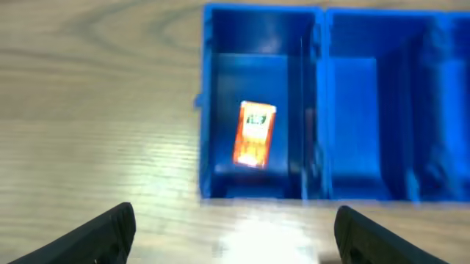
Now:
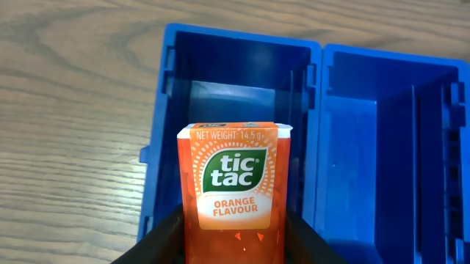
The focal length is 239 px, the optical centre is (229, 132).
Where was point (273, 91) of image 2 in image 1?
[286, 56]
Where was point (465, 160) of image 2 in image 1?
[440, 88]
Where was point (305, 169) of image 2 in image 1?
[316, 103]
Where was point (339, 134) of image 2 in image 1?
[344, 88]
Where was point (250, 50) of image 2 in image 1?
[267, 21]
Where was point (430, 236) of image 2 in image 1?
[419, 154]
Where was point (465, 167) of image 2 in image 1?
[441, 94]
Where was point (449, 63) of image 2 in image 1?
[425, 14]
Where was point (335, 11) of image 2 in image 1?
out of view
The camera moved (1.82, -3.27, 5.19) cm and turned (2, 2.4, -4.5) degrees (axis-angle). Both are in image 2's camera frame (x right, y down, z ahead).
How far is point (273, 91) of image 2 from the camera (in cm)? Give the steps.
Same point in image 1: (286, 56)
Lens distortion: small
Without the rotation = (286, 56) rotated by (-2, -2.4, 4.5) degrees = (280, 70)
Disparity in y = 70 - 91 = -21 px
Pixels from centre = 70 - 132 = -62 px
Depth = (focal length · move down - pixels from centre · move ahead) / disparity = (239 · (-3.27) - (-62) · 5.19) / (-21) = (-781.53 - (-321.78)) / (-21) = -459.75 / (-21) = 21.9 cm
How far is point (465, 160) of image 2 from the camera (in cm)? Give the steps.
Same point in image 1: (440, 88)
Lens distortion: small
Without the rotation = (440, 88) rotated by (-2, -2.4, 4.5) degrees = (424, 114)
Disparity in y = 114 - 160 = -46 px
Pixels from centre = 114 - 132 = -18 px
Depth = (focal length · move down - pixels from centre · move ahead) / disparity = (239 · (-3.27) - (-18) · 5.19) / (-46) = (-781.53 - (-93.42)) / (-46) = -688.11 / (-46) = 15.0 cm
